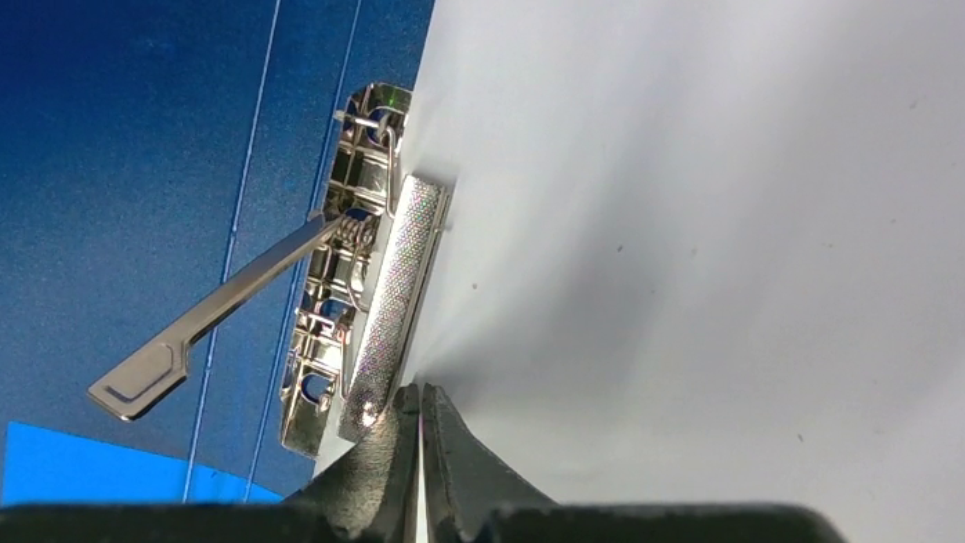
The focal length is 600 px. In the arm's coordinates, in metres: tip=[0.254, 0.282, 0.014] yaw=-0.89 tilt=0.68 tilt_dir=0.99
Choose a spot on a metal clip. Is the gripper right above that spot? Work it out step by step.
Metal clip: at (361, 314)
Spot straight below the gripper: (426, 391)
Error right in the image ≈ -0.015 m
Error up in the image ≈ 0.021 m
Image right, in the arm's axes = (cos(yaw), sin(yaw)) = (cos(-0.89), sin(-0.89)) = (0.629, -0.777)
Image up, in the arm's axes = (-sin(yaw), cos(yaw)) = (0.777, 0.629)
Move = error right · image right + error up · image up = -0.015 · (0.629, -0.777) + 0.021 · (0.777, 0.629) = (0.007, 0.025) m
New position = tip + move = (0.254, 0.282) + (0.007, 0.025) = (0.261, 0.307) m
Length of the move = √(0.007² + 0.025²) = 0.026 m
Lined up (within 0.02 m)? 0.026 ≥ 0.02, so no
